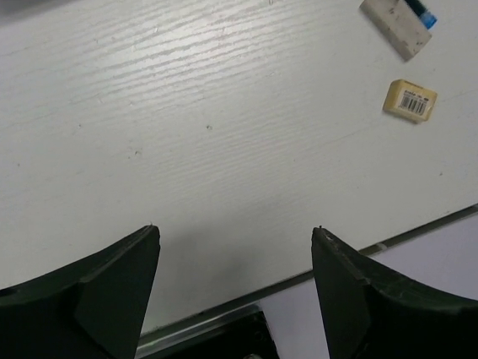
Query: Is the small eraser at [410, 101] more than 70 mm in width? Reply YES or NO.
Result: NO.
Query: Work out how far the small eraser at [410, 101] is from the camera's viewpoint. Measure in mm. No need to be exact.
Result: 244 mm.
